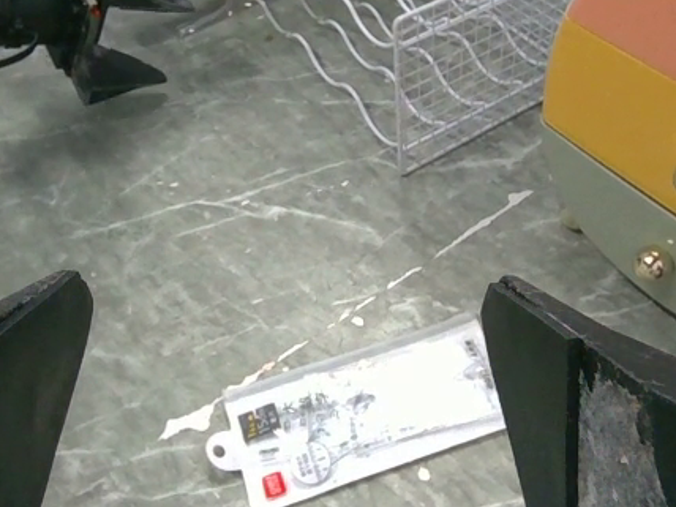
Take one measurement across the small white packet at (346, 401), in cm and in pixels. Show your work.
True span: about 7.8 cm
Edges: (333, 358), (370, 474)
Span in pixels = sqrt((370 - 333)^2 + (474 - 358)^2) = 122 px
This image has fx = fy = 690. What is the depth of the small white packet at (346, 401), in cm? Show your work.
Depth = focal length * true span / span in pixels = 690 * 7.8 / 122 = 44.1 cm
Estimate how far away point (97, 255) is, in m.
0.542
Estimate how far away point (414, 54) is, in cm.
65.3
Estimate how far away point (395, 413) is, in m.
0.428
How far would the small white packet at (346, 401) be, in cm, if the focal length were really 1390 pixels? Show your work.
Depth = focal length * true span / span in pixels = 1390 * 7.8 / 122 = 88.9 cm
